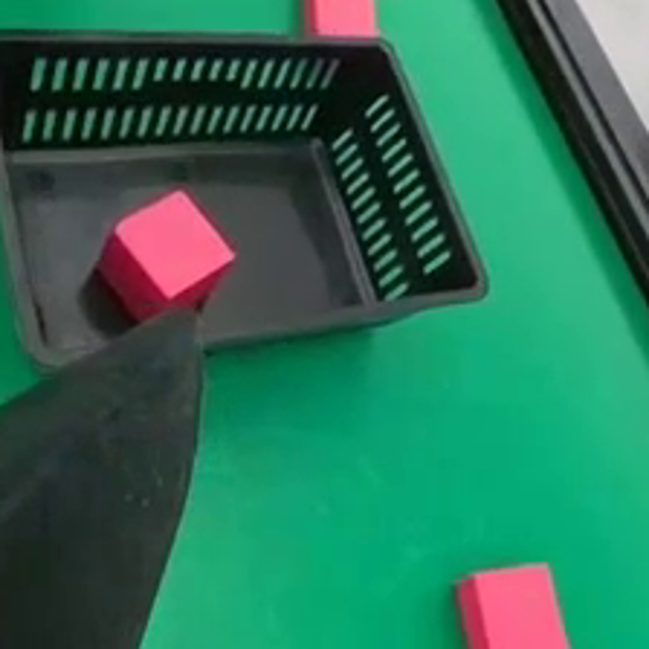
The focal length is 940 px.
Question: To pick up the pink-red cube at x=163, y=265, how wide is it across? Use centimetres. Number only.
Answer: 3.8

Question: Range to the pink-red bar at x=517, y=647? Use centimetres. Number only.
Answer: 29.2

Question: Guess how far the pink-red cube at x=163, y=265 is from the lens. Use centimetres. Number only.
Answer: 29.0

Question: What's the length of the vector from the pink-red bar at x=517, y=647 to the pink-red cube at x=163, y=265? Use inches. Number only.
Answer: 6.4

